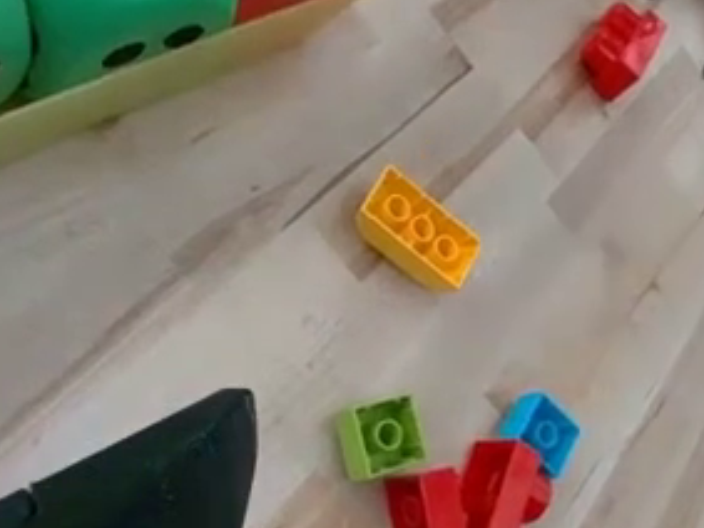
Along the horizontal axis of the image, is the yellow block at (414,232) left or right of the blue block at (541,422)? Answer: left
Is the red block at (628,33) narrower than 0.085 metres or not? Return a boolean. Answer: true
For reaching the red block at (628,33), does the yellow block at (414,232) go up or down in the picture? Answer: up
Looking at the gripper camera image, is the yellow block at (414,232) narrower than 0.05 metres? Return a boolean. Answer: true
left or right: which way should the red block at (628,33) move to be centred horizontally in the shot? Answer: left
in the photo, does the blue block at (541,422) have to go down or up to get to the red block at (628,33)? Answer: up
